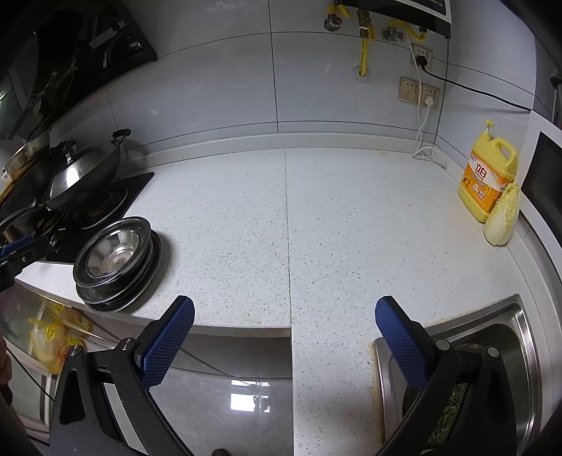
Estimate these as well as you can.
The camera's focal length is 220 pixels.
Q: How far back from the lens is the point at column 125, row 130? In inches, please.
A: Depth: 19.5 inches.
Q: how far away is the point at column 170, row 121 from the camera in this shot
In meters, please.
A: Roughly 0.560 meters from the viewpoint.
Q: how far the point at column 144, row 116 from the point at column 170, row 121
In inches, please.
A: It comes to 4.2 inches.
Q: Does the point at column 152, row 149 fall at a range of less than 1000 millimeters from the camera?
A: yes
